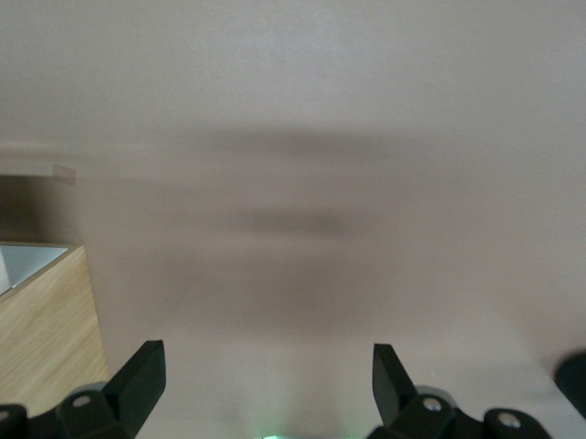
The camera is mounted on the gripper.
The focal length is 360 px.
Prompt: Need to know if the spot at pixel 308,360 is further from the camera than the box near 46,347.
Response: yes

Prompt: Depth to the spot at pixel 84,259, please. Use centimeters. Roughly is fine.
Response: It's 50 centimeters away.

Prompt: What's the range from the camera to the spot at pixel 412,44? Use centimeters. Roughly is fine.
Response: 40 centimeters or so.

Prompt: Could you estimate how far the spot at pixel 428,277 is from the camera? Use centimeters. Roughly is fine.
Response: I'd say 50 centimeters.

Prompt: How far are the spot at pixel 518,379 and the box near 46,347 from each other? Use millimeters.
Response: 690 millimeters or so.

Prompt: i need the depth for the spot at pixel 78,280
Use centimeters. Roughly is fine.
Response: Roughly 48 centimeters.

